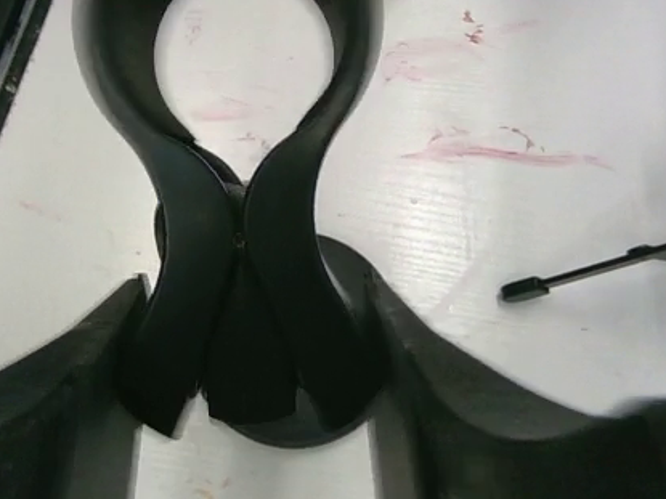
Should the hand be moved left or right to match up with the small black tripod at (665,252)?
For the small black tripod at (665,252), it's right.
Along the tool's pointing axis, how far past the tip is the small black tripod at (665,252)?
3.3 inches in the pointing direction.
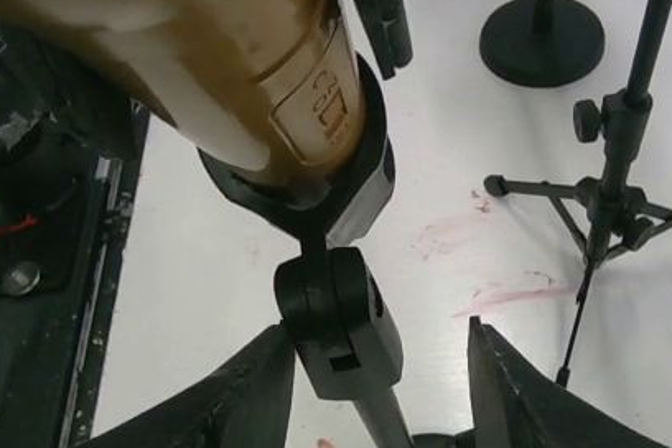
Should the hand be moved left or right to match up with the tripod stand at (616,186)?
For the tripod stand at (616,186), it's right.
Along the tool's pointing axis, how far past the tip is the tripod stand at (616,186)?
7.3 inches in the pointing direction.
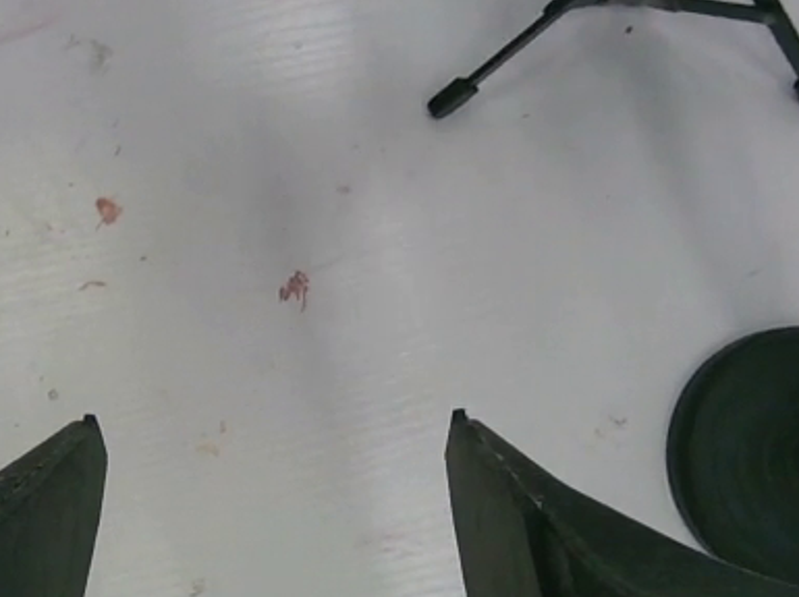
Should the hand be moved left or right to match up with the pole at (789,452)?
For the pole at (789,452), it's right.
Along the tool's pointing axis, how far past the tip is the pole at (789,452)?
3.8 inches in the pointing direction.
